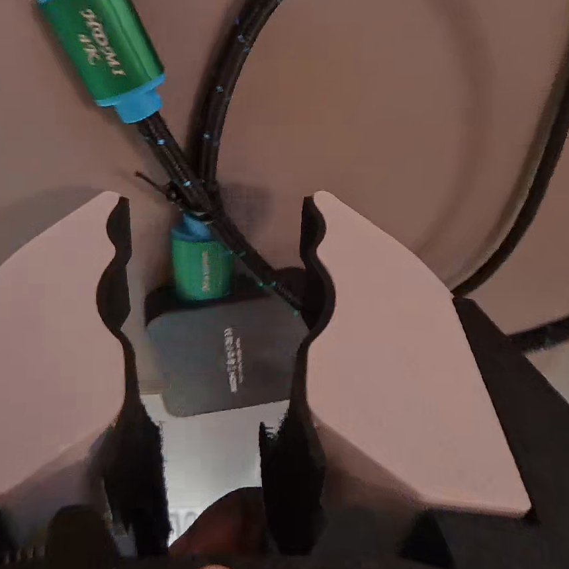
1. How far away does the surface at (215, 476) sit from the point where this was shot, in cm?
It's 28.1 cm away.
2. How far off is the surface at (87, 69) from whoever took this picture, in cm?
It's about 11.4 cm away.
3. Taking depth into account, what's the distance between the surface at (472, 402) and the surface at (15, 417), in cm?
The distance is about 6.3 cm.
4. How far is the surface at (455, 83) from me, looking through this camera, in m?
I'd say 0.153 m.
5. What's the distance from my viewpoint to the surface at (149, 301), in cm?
18.0 cm, roughly.
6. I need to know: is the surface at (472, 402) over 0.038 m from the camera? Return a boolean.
True
